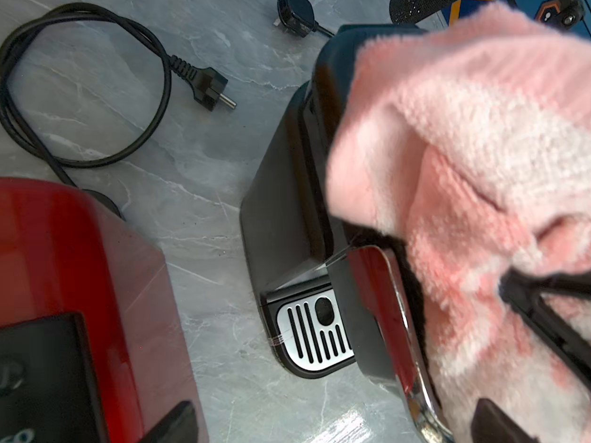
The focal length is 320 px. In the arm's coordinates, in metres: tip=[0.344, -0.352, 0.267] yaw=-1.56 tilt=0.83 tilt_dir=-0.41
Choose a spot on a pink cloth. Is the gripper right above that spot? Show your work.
Pink cloth: pixel (506, 150)
Where the gripper would land: (236, 358)
Gap right in the image ~ 0.034 m
Gap up in the image ~ 0.069 m
Image right, in the arm's axes = (cos(yaw), sin(yaw)) = (cos(-1.56), sin(-1.56)) = (0.011, -1.000)
Image up, in the arm's axes = (-sin(yaw), cos(yaw)) = (1.000, 0.011)
Move = gap right * image right + gap up * image up = 0.034 * (0.011, -1.000) + 0.069 * (1.000, 0.011) = (0.069, -0.033) m
Target = tip + move = (0.344, -0.352) + (0.069, -0.033) = (0.413, -0.385) m
Length of the move = sqrt(0.069**2 + (-0.033)**2) = 0.076 m
Lined up (within 0.02 m)? 0.076 >= 0.02, so no
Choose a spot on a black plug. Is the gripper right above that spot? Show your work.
Black plug: pixel (207, 81)
Where the gripper would land: (236, 358)
Gap right in the image ~ -0.053 m
Gap up in the image ~ 0.262 m
Image right, in the arm's axes = (cos(yaw), sin(yaw)) = (cos(-1.56), sin(-1.56)) = (0.011, -1.000)
Image up, in the arm's axes = (-sin(yaw), cos(yaw)) = (1.000, 0.011)
Move = gap right * image right + gap up * image up = -0.053 * (0.011, -1.000) + 0.262 * (1.000, 0.011) = (0.261, 0.056) m
Target = tip + move = (0.344, -0.352) + (0.261, 0.056) = (0.605, -0.296) m
Length of the move = sqrt(0.261**2 + 0.056**2) = 0.267 m
Lined up (within 0.02 m)? 0.267 >= 0.02, so no
